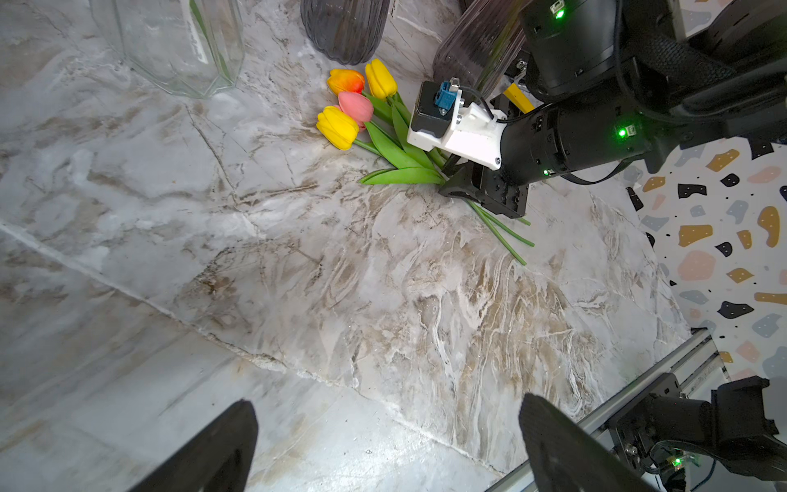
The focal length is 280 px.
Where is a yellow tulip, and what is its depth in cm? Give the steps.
Position in the image: (340, 128)
Edge pixels: (327, 138), (349, 116)
Apparent size = √((349 - 327)² + (138 - 116)²) = 31 px
Real size ≈ 3.2 cm
Depth = focal length × real size / apparent size = 280 × 3.2 / 31 = 28.9 cm
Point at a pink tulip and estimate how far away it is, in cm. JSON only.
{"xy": [356, 106], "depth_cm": 30.1}
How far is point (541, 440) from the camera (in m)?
0.082
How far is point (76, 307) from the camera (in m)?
0.192
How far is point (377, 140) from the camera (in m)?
0.311
